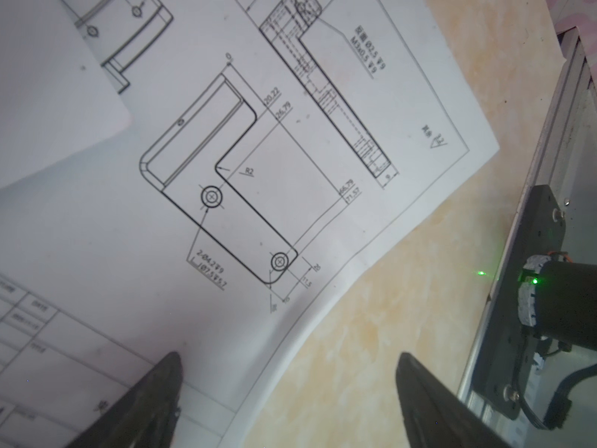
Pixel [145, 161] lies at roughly 81 millimetres from the camera.
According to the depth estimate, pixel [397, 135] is 135 millimetres from the camera.
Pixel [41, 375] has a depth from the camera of 69 millimetres.
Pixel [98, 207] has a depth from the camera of 75 millimetres.
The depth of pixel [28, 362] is 67 millimetres.
